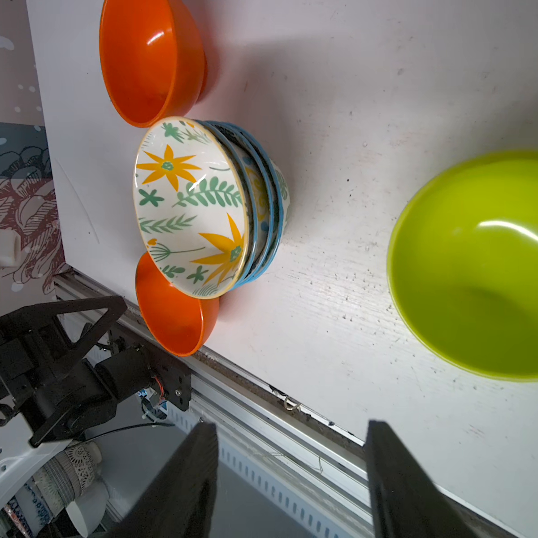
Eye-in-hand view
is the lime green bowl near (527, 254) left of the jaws No.
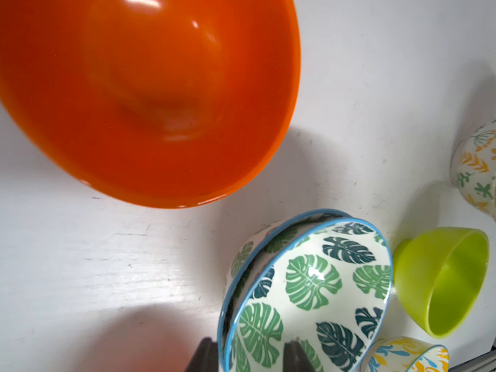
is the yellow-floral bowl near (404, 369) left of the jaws No.
